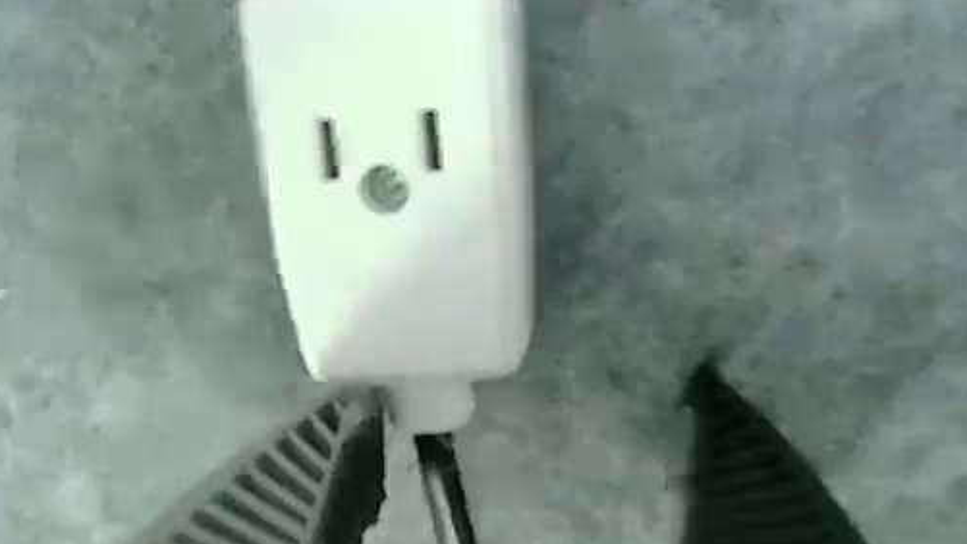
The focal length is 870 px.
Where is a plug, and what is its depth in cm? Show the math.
Pixel: (386, 64)
Edges: (268, 212), (531, 182)
Size in pixels = √((531 − 268)² + (212 − 182)²) = 265 px
Real size ≈ 3.1 cm
Depth = focal length × real size ÷ size in pixels = 870 × 3.1 ÷ 265 = 10.2 cm
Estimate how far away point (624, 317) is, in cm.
11.2
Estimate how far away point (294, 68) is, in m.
0.10
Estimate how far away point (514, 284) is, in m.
0.10
